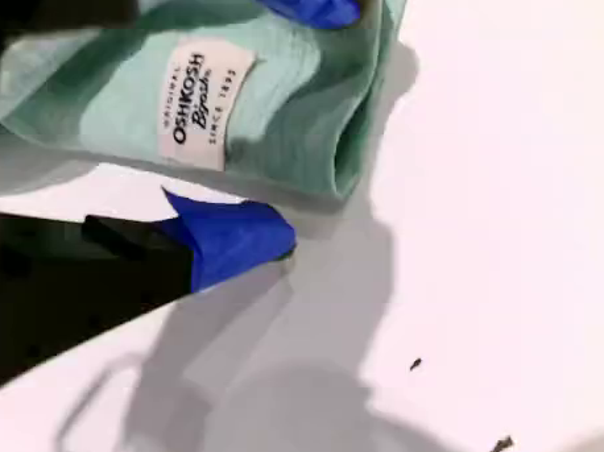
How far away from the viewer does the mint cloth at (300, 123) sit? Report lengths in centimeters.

It's about 10 cm away.

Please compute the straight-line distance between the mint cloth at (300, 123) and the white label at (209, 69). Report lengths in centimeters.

Roughly 2 cm.

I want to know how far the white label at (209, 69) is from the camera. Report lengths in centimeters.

It's 11 cm away.

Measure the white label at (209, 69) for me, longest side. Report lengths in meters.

I'd say 0.03 m.

